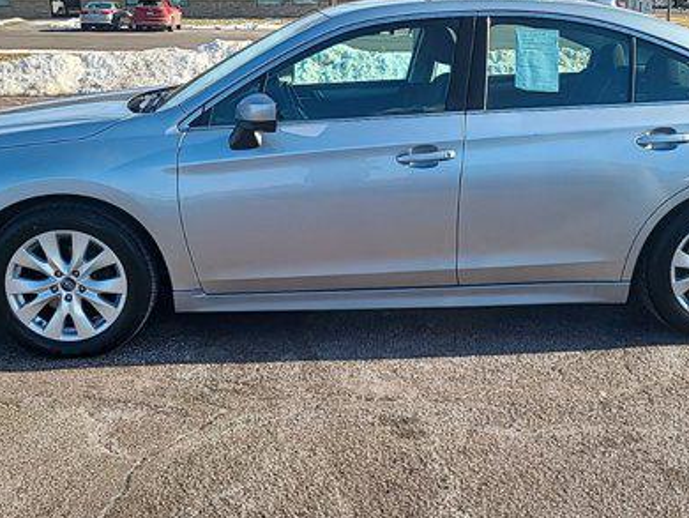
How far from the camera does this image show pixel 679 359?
3.96m

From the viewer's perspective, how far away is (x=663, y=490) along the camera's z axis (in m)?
2.93

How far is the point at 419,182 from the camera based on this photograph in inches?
150

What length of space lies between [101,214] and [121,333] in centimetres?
59

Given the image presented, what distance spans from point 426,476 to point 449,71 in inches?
76.9

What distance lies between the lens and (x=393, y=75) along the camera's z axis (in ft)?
14.7

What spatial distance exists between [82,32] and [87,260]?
37418 mm

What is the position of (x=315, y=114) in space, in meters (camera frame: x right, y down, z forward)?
(-0.14, -0.70, 3.91)

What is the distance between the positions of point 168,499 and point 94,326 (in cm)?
132

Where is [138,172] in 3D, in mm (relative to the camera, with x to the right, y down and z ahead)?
(-950, -403, 3812)

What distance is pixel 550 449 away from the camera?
3206 millimetres

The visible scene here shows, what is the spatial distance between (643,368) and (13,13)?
177 ft

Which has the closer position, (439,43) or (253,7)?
(439,43)

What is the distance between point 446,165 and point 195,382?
1537 millimetres

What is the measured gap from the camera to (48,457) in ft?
10.7

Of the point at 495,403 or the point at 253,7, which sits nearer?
the point at 495,403

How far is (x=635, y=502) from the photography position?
2859 millimetres

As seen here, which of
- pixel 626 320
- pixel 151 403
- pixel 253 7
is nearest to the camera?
pixel 151 403

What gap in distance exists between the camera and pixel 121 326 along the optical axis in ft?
13.2

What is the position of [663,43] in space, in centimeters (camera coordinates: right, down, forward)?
(160, -108, 396)

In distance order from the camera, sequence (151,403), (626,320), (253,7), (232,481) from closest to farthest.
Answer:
(232,481), (151,403), (626,320), (253,7)

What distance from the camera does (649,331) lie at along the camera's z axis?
169 inches

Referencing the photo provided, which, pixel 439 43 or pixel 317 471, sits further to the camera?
pixel 439 43
